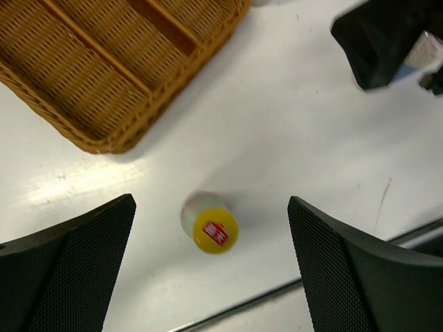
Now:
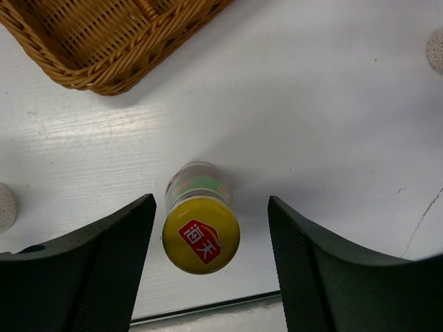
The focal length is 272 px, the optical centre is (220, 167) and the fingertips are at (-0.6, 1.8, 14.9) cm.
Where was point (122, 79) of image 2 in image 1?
[131, 140]
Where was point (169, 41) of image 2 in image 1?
[162, 107]
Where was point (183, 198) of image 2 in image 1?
[198, 214]
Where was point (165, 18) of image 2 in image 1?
[158, 92]
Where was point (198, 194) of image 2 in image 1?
[208, 208]
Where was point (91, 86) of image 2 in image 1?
[112, 150]
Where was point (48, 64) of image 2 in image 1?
[78, 139]
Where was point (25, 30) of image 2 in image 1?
[58, 118]
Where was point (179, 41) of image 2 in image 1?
[167, 105]
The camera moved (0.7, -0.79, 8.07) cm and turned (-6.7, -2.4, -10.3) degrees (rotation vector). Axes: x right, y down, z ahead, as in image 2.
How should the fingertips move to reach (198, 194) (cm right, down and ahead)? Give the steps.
In image 1: (208, 208)
Lens distortion: small
With the camera's turn undone = (208, 208) rotated by (6.7, 2.4, 10.3) degrees = (215, 174)
Shift in y = 174 - 194 = -20 px
Pixels from centre = 174 - 167 = 7 px
Depth = (focal length * move down - pixels from centre * move ahead) / shift = (272 * (-0.79) - 7 * 8.07) / (-20) = (-214.88 - 56.49) / (-20) = -271.37 / (-20) = 13.6 cm
Right of the camera = (x - centre x) * depth / focal length = (198 - 220) * 13.6 / 272 = -1.1 cm
Down from the camera = (y - centre y) * depth / focal length = (194 - 167) * 13.6 / 272 = 1.3 cm
From the fingertips = (right, down, depth) - fingertips = (-1.1, 1.3, 13.6) - (-0.6, 1.8, 14.9) = (-0.5, -0.5, -1.3) cm
If I closed now, would that point be between the fingertips? maybe
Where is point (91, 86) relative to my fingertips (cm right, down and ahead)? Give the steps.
In image 1: (112, 150)
Lens distortion: small
With the camera's turn undone = (112, 150) rotated by (6.7, 2.4, 10.3) degrees = (131, 100)
Shift in x = 131 - 91 = 40 px
Pixels from centre = 131 - 220 = -89 px
Depth = (focal length * move right - pixels from centre * move ahead) / shift = (272 * 0.7 - (-89) * 8.07) / 40 = (190.4 - (-718.23)) / 40 = 908.63 / 40 = 22.7 cm
Right of the camera = (x - centre x) * depth / focal length = (91 - 220) * 22.7 / 272 = -10.8 cm
Down from the camera = (y - centre y) * depth / focal length = (86 - 167) * 22.7 / 272 = -6.8 cm
From the fingertips = (right, down, depth) - fingertips = (-10.8, -6.8, 22.7) - (-0.6, 1.8, 14.9) = (-10.2, -8.6, 7.8) cm
If I closed now, would that point be between the fingertips? no
